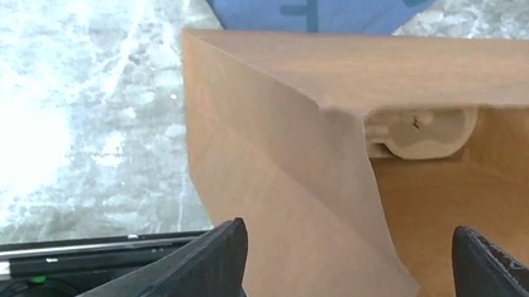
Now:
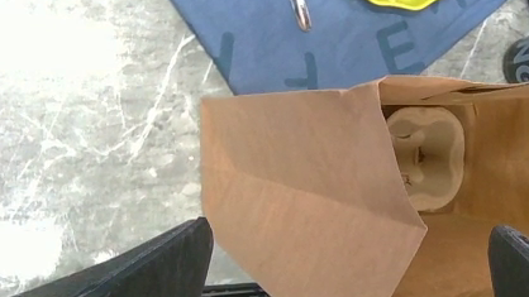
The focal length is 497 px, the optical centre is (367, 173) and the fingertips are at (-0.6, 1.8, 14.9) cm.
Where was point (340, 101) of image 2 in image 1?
[321, 112]
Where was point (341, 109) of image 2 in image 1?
[322, 119]
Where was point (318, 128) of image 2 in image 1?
[298, 124]
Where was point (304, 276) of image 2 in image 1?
[281, 286]
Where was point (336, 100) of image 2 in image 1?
[315, 109]
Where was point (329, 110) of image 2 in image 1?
[310, 114]
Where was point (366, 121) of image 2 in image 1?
[349, 145]
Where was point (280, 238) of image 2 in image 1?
[260, 223]
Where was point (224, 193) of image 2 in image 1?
[209, 141]
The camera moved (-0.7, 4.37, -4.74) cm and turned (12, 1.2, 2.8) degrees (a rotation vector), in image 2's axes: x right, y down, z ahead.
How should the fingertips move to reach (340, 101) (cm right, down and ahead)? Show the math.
In image 1: (321, 112)
Lens distortion: small
With the camera's turn undone = (321, 112) rotated by (-12, -1.2, -2.8) degrees = (310, 219)
Shift in y = 219 - 101 = 118 px
Pixels from centre = 219 - 173 = 46 px
Depth = (focal length * move down - pixels from centre * move ahead) / shift = (497 * 4.37 - 46 * (-4.74)) / 118 = (2171.89 - (-218.04)) / 118 = 2389.93 / 118 = 20.3 cm
Right of the camera = (x - centre x) * depth / focal length = (340 - 367) * 20.3 / 497 = -1.1 cm
Down from the camera = (y - centre y) * depth / focal length = (101 - 173) * 20.3 / 497 = -2.9 cm
Offset = (right, down, depth) - fingertips = (-1.1, -2.9, 20.3) - (-0.6, 1.8, 14.9) = (-0.5, -4.7, 5.4) cm
Between the fingers? no
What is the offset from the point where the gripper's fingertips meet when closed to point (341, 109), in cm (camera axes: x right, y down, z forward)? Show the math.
In image 1: (322, 119)
Lens distortion: small
With the camera's turn undone = (322, 119) rotated by (-12, -1.2, -2.8) degrees = (311, 226)
Shift in y = 226 - 109 = 117 px
Pixels from centre = 226 - 173 = 53 px
Depth = (focal length * move down - pixels from centre * move ahead) / shift = (497 * 4.37 - 53 * (-4.74)) / 117 = (2171.89 - (-251.22)) / 117 = 2423.11 / 117 = 20.7 cm
Right of the camera = (x - centre x) * depth / focal length = (341 - 367) * 20.7 / 497 = -1.1 cm
Down from the camera = (y - centre y) * depth / focal length = (109 - 173) * 20.7 / 497 = -2.7 cm
Offset = (right, down, depth) - fingertips = (-1.1, -2.7, 20.7) - (-0.6, 1.8, 14.9) = (-0.5, -4.5, 5.8) cm
Between the fingers? no
